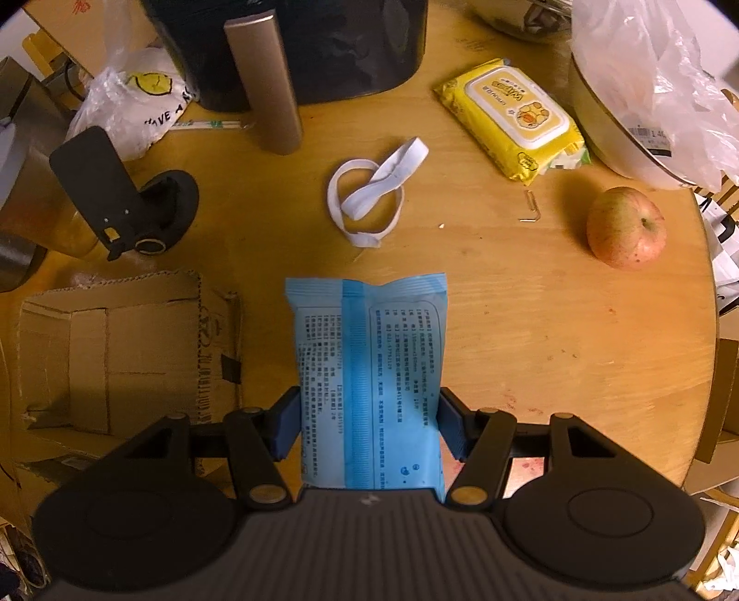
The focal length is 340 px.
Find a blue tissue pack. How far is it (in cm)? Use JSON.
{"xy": [368, 345], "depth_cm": 13.0}
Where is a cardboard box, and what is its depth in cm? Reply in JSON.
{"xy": [111, 358], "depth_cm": 26.0}
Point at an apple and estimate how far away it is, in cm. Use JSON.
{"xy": [627, 232], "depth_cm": 20.6}
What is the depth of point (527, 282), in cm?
26.5
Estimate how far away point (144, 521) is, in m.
0.042
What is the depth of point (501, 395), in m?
0.252
